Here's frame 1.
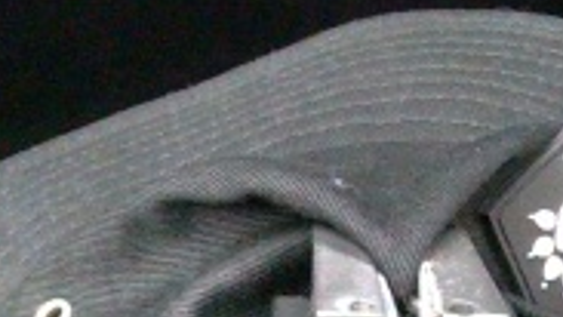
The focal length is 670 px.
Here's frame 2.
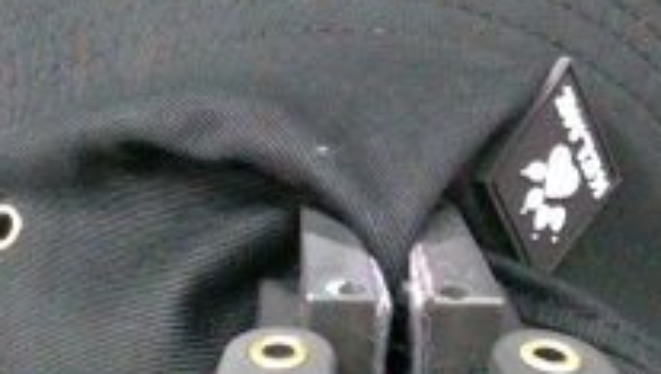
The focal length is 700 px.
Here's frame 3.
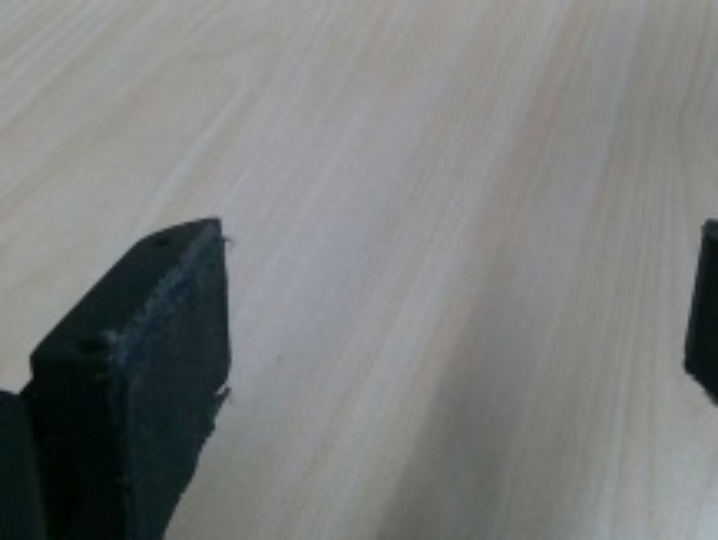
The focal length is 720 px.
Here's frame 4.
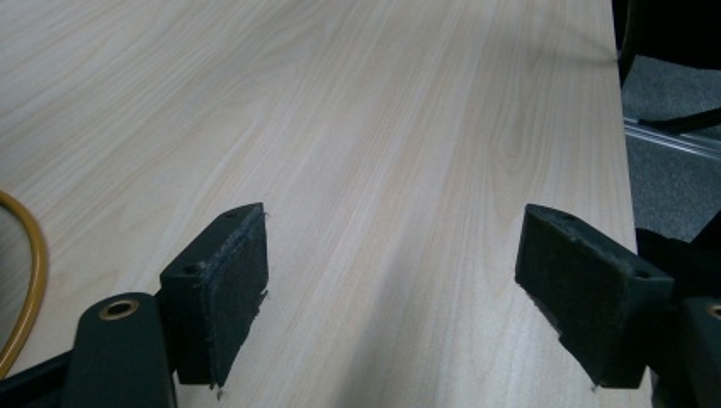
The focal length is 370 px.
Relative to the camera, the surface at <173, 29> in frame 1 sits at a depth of one hundred four centimetres.
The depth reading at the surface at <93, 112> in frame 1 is one hundred six centimetres.
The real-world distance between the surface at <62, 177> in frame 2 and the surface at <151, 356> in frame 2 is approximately three centimetres.
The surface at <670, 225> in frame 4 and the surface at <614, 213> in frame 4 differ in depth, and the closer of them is the surface at <614, 213> in frame 4.
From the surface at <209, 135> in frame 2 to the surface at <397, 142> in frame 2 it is three centimetres.
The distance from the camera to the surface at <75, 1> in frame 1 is ninety-six centimetres.
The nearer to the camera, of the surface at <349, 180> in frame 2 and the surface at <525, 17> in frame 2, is the surface at <349, 180> in frame 2.
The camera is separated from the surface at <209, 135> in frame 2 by nine centimetres.
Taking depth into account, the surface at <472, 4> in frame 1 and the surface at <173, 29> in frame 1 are fifty-five centimetres apart.
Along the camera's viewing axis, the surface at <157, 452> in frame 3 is eight centimetres out.
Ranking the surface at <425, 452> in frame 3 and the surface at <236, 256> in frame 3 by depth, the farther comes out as the surface at <236, 256> in frame 3.
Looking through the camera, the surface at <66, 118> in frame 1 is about one hundred five centimetres away.
